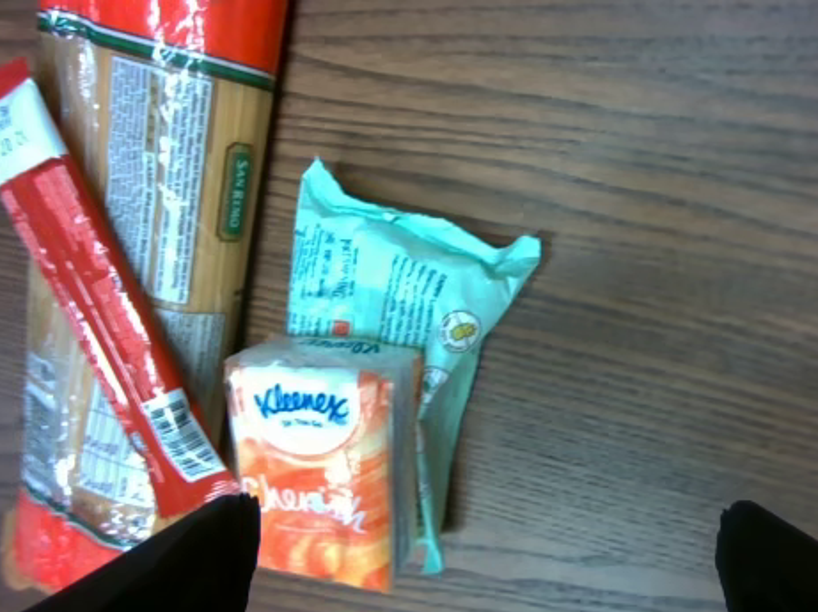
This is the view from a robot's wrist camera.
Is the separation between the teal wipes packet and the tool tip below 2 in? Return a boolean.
false
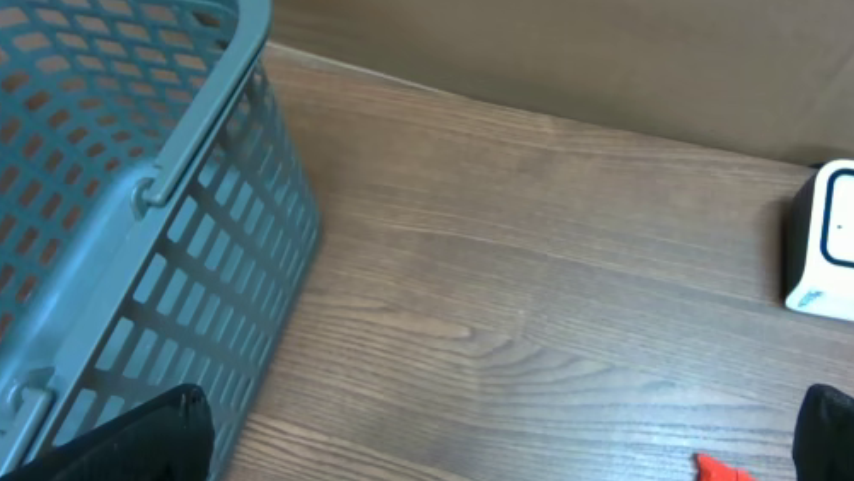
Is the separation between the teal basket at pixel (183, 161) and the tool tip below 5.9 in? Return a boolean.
false
